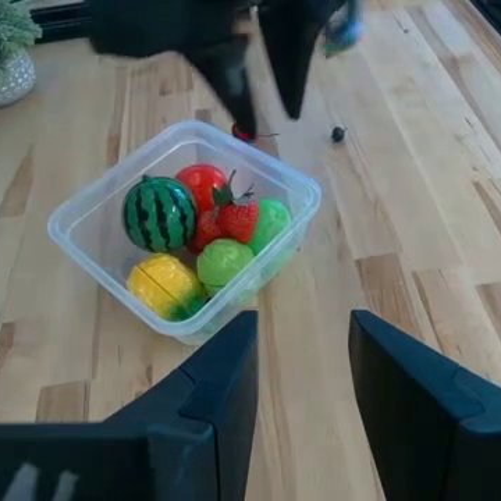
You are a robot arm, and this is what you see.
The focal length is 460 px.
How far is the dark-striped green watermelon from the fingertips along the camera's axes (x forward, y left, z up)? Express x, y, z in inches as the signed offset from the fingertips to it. (10.2, 3.9, 2.1)
